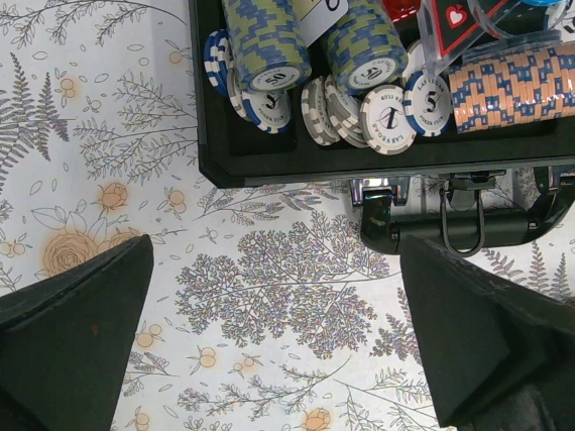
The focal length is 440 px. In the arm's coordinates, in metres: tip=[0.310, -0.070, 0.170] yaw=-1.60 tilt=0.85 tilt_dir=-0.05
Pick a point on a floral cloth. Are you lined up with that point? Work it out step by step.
Floral cloth: at (38, 32)
Spot straight below the gripper: (276, 213)
Error right in the picture ≈ -0.165 m
Error up in the picture ≈ 0.126 m
Picture right, in the arm's axes = (cos(yaw), sin(yaw)) = (cos(-1.60), sin(-1.60)) = (-0.029, -1.000)
Picture up, in the arm's axes = (-sin(yaw), cos(yaw)) = (1.000, -0.029)
Move = error right * picture right + error up * picture up = -0.165 * (-0.029, -1.000) + 0.126 * (1.000, -0.029) = (0.131, 0.161) m
Target = tip + move = (0.310, -0.070) + (0.131, 0.161) = (0.441, 0.091) m
Distance to move = sqrt(0.131^2 + 0.161^2) = 0.208 m
Lined up (within 0.02 m)? 0.208 >= 0.02, so no
